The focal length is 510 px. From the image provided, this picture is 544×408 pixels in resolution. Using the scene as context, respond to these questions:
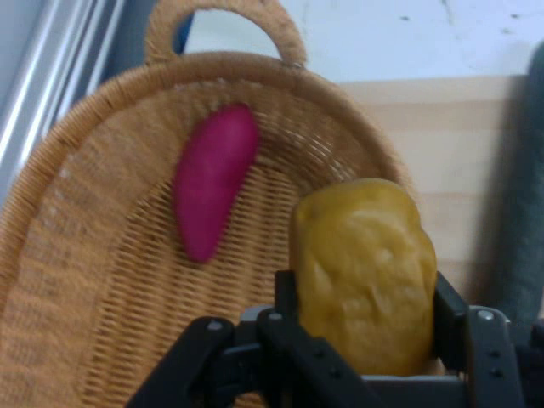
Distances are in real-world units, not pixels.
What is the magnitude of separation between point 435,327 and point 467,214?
0.216 metres

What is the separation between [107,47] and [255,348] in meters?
0.412

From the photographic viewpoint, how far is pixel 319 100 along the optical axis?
1.121ft

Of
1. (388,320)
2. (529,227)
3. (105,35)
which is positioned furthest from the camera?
(105,35)

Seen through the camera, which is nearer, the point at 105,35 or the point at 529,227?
the point at 529,227

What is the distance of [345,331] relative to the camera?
0.147m

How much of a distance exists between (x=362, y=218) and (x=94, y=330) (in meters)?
0.270

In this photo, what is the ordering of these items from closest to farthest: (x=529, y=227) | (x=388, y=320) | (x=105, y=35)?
(x=388, y=320), (x=529, y=227), (x=105, y=35)

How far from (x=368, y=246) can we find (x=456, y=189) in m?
0.231

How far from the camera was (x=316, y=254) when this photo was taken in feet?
0.510

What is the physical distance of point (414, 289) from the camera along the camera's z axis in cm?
15.1

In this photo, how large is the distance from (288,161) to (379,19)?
0.156 metres

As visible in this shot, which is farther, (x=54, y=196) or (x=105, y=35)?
(x=105, y=35)

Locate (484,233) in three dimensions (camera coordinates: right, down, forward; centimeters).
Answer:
(14.1, 2.0, 34.3)

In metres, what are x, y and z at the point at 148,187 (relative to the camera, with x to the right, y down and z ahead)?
(-0.096, -0.012, 0.396)

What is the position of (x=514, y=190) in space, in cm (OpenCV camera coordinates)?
(15.4, -0.8, 32.9)

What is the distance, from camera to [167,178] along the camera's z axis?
0.399 meters

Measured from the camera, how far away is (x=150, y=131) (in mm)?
382

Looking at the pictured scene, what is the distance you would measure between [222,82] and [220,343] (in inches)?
10.64

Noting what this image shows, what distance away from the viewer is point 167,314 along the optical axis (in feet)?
1.213

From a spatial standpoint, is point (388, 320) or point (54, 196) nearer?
point (388, 320)

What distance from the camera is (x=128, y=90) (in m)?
0.359

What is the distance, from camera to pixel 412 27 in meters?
0.424
